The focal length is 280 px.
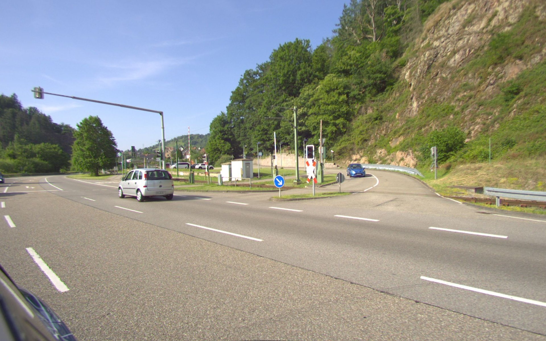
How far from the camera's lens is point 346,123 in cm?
5483

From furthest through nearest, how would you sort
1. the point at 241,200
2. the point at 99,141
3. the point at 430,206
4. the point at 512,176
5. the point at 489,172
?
1. the point at 99,141
2. the point at 489,172
3. the point at 512,176
4. the point at 241,200
5. the point at 430,206

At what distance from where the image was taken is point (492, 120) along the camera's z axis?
28552 mm

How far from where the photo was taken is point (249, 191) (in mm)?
19969

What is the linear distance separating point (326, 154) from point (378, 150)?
1041cm

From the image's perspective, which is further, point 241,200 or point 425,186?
point 425,186

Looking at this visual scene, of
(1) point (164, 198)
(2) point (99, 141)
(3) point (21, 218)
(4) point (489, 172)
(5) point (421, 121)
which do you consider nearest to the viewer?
(3) point (21, 218)

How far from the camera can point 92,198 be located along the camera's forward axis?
1399 centimetres

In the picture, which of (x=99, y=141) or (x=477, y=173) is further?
(x=99, y=141)

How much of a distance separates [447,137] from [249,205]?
23.3 m

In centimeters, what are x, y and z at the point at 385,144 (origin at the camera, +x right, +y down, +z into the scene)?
(1887, -394, 4582)

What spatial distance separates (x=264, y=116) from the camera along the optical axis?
7052 cm

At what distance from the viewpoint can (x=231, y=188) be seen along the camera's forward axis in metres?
20.2

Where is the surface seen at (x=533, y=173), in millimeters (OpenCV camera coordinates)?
(16255, 253, 17387)

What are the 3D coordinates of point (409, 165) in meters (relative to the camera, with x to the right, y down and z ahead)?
(18.15, -0.46, 36.72)

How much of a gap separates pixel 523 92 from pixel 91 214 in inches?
1415

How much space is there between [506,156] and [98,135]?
8079 cm

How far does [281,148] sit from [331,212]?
68738mm

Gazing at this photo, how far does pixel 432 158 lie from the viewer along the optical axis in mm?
28837

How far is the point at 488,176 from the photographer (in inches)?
744

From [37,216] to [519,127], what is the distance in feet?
107

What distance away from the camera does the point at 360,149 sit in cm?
4989

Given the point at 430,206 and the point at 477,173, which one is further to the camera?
the point at 477,173
